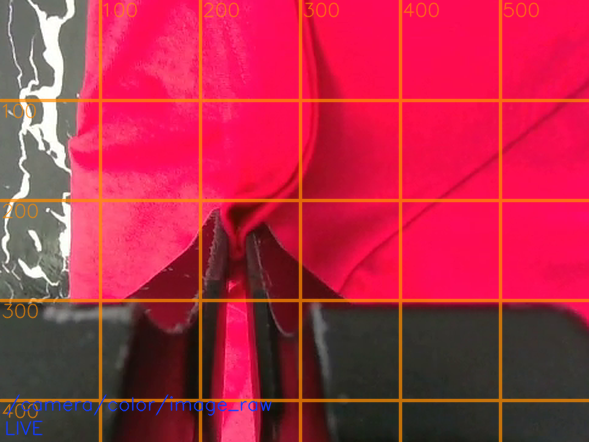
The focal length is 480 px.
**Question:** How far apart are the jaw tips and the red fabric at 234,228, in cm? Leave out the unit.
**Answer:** 1.2

